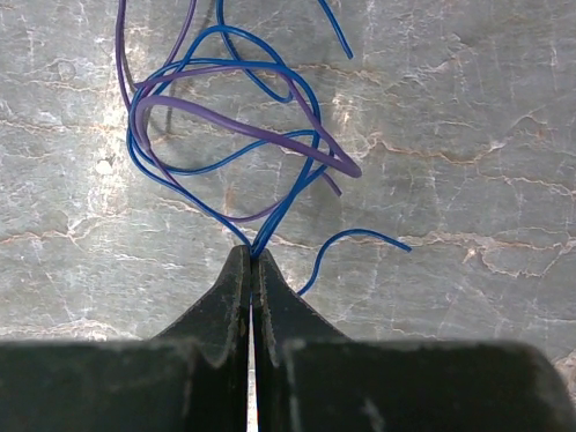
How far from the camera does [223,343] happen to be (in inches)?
2.97

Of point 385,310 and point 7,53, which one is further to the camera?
point 385,310

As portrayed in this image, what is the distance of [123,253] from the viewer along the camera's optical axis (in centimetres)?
19.6

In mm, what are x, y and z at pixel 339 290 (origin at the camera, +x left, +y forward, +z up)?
(-22, 201, -33)

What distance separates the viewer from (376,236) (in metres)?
0.193

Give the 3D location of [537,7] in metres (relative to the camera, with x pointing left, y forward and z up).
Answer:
(-0.089, 0.164, 0.074)

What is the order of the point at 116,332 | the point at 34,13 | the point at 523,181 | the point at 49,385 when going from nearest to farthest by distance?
the point at 49,385 < the point at 34,13 < the point at 523,181 < the point at 116,332

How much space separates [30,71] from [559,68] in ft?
0.662

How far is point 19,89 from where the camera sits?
0.565 feet

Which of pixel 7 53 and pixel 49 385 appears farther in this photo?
pixel 7 53

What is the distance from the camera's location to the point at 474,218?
19.0cm

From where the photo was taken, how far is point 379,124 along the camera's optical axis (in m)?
0.177

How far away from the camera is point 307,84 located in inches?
6.75

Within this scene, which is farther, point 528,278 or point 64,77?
point 528,278

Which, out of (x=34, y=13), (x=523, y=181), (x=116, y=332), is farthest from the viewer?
(x=116, y=332)

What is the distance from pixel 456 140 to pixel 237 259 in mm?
102

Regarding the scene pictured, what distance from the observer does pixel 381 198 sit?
0.615 feet

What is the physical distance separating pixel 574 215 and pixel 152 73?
0.178 meters

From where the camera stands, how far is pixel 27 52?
0.550 ft

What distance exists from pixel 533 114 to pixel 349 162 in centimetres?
7.1

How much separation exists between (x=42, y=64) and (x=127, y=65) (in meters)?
0.035

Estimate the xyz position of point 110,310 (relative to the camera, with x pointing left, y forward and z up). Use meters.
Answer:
(0.082, 0.205, -0.044)

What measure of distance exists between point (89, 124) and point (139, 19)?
46mm
